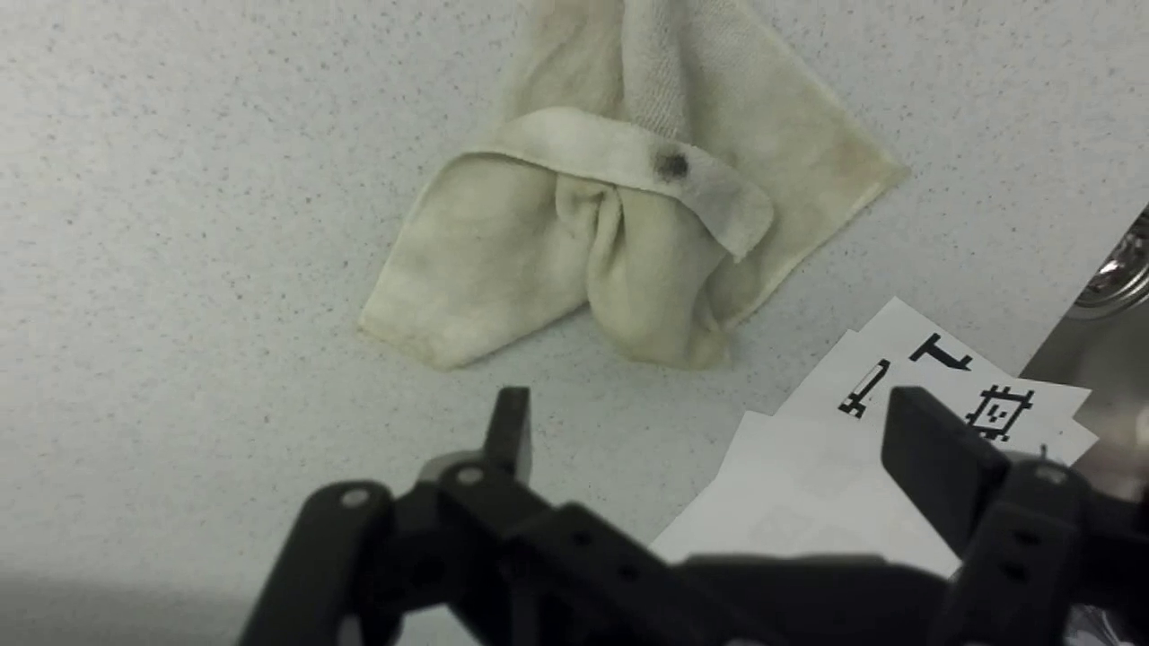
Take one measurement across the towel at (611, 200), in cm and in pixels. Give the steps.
Real span ≈ 22.7 cm
Endpoints: (451, 368), (773, 32)
Span in pixels = √((773 − 451)² + (368 − 32)²) = 465 px
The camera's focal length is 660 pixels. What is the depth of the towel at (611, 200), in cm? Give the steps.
Depth = focal length × real span / span in pixels = 660 × 22.7 / 465 = 32.2 cm
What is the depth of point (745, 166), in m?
0.32
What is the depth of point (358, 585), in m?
0.09
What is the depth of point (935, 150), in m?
0.32
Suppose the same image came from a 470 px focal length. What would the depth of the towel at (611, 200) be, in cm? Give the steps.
Depth = focal length × real span / span in pixels = 470 × 22.7 / 465 = 22.9 cm
